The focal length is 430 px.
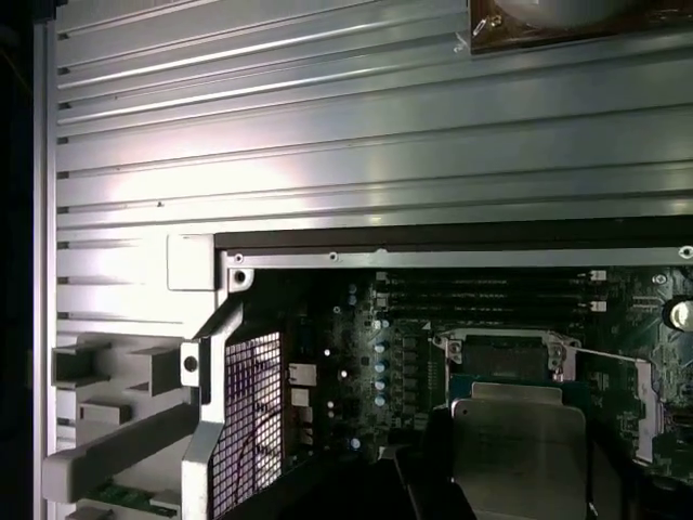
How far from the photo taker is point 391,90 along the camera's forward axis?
340mm

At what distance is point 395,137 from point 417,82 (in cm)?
4.4

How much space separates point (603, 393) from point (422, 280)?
13.7 centimetres

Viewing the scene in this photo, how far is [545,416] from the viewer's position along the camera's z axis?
0.150 m

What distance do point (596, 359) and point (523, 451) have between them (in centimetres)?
16.1

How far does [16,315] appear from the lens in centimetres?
154.0

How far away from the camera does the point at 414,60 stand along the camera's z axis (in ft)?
1.095

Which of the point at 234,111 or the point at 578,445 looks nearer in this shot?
the point at 578,445

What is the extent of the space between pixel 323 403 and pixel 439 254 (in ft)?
0.639

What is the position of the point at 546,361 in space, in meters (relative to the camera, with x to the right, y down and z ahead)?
(0.134, 0.062, 0.284)

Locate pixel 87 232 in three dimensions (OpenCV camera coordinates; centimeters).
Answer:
(-26.6, -3.7, 44.0)

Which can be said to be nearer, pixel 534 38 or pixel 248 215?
pixel 534 38

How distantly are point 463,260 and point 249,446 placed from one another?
0.580 feet

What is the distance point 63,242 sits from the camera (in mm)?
452

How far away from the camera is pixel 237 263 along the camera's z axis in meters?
0.202

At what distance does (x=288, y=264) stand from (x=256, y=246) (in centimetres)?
1.8

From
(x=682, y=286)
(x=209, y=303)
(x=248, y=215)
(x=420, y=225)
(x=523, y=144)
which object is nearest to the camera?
(x=420, y=225)

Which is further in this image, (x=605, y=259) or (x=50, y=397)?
(x=50, y=397)

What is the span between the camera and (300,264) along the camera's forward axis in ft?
0.627

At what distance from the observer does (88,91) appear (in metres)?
0.441

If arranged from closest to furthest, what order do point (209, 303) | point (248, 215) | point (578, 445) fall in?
point (578, 445) < point (209, 303) < point (248, 215)

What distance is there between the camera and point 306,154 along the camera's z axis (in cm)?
36.3

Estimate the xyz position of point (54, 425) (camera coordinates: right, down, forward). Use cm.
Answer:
(-30.5, 16.5, 44.7)
